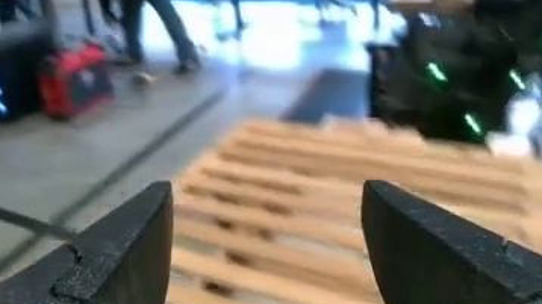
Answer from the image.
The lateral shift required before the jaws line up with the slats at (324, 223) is 56 millimeters right.
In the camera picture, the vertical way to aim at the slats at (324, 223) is down.
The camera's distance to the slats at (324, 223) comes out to 320 millimeters.
